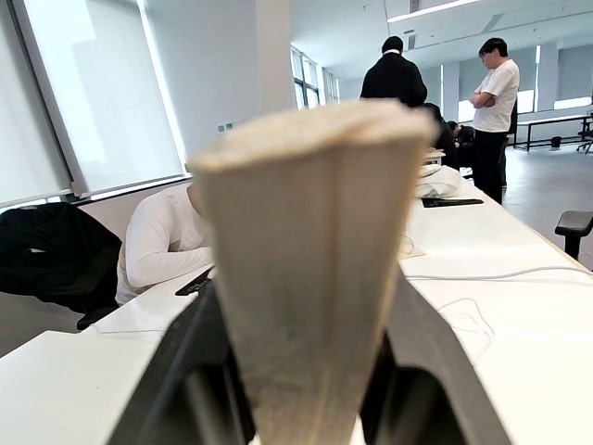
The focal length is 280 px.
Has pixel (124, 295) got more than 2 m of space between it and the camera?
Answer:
No.
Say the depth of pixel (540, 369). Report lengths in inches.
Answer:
16.2 in.
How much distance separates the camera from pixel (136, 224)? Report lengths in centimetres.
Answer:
99.0 cm.
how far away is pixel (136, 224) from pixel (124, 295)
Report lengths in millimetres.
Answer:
331 mm.
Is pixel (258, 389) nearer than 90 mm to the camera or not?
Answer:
Yes.
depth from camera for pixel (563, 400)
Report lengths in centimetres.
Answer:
35.8 cm.
